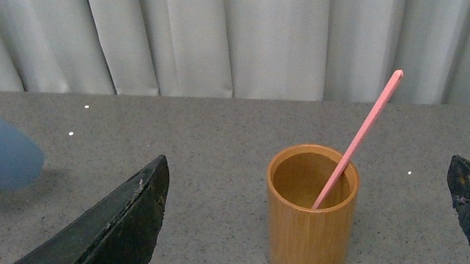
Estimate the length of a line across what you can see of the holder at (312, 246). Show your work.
Actual size ≈ 7.3 cm
Opposite edges: (269, 216), (352, 216)
Apparent size = 352 - 269 = 83 px
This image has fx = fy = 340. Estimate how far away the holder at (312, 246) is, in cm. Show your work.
Distance from the camera = focal length * actual size / apparent size = 340 * 7.3 / 83 = 29.9 cm
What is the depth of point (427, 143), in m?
0.532
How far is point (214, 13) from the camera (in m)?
0.552
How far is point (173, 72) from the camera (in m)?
0.634
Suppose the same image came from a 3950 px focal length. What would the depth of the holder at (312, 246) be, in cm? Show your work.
Distance from the camera = focal length * actual size / apparent size = 3950 * 7.3 / 83 = 347.4 cm
